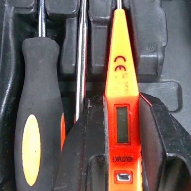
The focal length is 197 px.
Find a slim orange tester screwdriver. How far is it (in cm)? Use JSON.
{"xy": [121, 114], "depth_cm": 9.2}
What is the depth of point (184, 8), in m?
0.127
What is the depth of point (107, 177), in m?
0.062
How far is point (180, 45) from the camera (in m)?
0.123
